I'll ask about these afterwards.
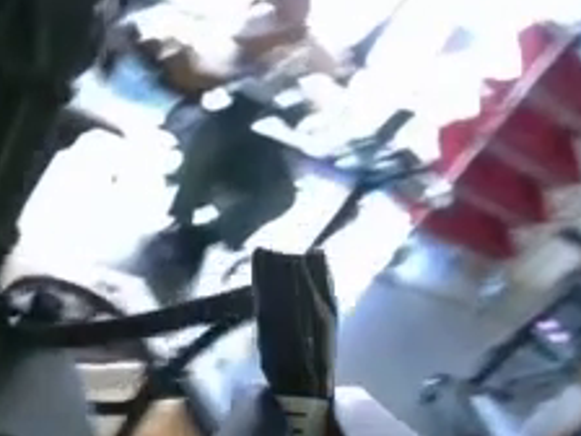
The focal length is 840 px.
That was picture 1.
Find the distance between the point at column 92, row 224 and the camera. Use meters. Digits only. 3.14
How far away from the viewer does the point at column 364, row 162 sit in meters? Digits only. 3.29
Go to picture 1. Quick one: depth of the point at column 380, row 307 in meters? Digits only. 4.00
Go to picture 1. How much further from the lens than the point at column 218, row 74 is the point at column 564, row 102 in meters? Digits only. 1.21
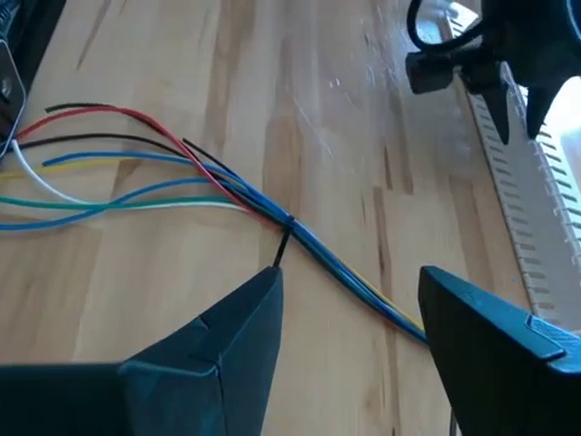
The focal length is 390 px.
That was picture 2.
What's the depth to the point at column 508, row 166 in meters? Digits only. 0.37
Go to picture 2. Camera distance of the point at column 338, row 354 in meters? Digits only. 0.24
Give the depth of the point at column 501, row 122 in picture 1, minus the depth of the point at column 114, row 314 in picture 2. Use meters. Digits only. 3.55
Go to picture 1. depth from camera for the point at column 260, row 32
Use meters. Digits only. 3.17
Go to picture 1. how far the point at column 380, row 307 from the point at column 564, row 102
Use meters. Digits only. 1.23
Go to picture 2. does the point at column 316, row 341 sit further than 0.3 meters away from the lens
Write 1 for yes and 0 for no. 0
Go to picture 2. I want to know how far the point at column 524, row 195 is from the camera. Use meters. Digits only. 0.35
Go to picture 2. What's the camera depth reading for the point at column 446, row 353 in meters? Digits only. 0.09
